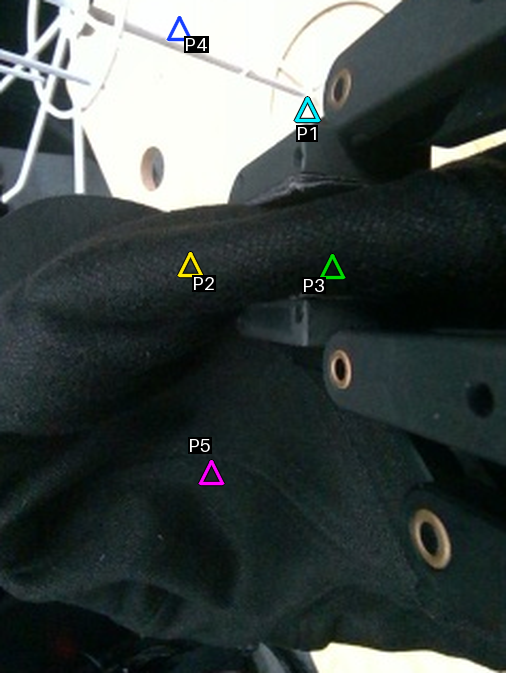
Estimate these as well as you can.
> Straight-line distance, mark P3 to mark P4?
49.6 cm
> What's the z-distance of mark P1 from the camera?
36.1 cm
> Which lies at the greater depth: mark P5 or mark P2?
mark P5
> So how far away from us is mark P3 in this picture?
7.4 cm
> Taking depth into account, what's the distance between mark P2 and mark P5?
10.0 cm
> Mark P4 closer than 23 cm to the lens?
nope
